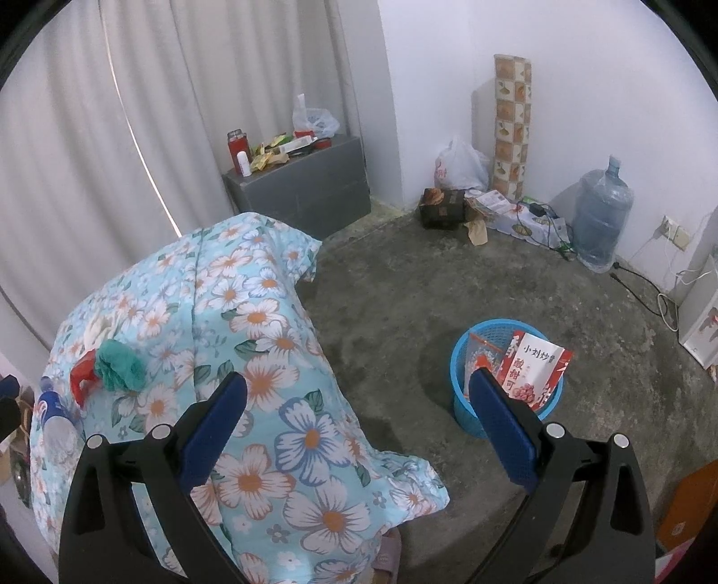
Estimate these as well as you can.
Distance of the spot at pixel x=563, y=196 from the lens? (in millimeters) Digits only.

998

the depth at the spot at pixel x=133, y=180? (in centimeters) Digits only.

76.0

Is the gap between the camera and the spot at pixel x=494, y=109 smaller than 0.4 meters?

no

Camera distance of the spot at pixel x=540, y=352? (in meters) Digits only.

0.486

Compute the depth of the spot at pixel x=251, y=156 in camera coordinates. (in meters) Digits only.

0.974

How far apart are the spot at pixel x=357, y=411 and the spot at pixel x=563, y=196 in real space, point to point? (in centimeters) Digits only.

132.1

